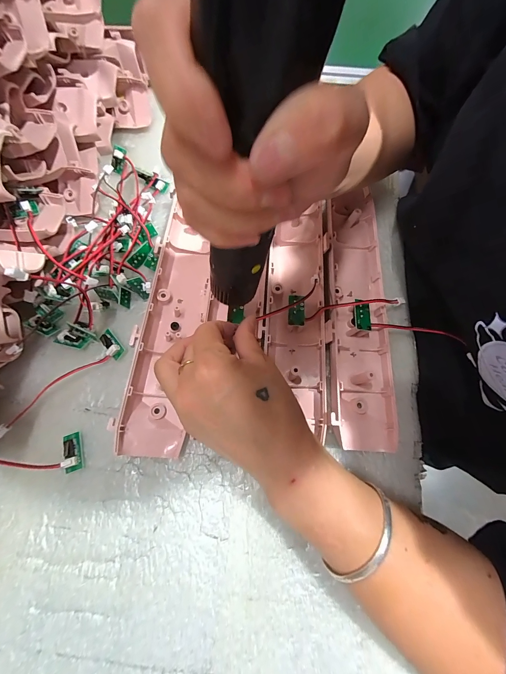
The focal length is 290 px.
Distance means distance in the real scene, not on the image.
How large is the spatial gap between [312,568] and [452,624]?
0.286ft

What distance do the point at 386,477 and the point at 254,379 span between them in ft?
0.478

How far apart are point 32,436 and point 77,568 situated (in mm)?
105

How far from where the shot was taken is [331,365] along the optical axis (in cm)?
23.9

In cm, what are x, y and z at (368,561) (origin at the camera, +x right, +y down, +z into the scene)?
(6.4, 12.3, 16.3)

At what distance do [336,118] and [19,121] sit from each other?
1.143 ft

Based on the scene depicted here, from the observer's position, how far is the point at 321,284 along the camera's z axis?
26.4 cm

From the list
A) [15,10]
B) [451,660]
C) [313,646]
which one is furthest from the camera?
[15,10]

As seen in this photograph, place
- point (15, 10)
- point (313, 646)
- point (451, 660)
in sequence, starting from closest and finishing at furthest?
point (451, 660) → point (313, 646) → point (15, 10)

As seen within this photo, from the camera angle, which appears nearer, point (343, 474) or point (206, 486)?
point (343, 474)

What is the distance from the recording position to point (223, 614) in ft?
0.691

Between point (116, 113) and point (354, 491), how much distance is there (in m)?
0.483

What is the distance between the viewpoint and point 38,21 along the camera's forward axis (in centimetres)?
23.8

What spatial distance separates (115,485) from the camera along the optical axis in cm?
23.9

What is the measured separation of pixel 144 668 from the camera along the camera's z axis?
0.672 feet

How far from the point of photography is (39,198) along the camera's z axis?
26.6 centimetres

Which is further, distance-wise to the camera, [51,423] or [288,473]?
[51,423]

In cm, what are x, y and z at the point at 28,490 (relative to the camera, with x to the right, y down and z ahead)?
(-17.5, 11.9, 24.0)

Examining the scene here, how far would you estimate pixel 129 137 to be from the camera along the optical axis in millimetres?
363

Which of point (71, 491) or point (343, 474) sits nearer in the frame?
point (343, 474)

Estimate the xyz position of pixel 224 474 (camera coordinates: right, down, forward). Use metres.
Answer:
(-0.022, 0.110, 0.239)

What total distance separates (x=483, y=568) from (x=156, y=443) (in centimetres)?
22.8

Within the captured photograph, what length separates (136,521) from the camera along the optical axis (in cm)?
23.1
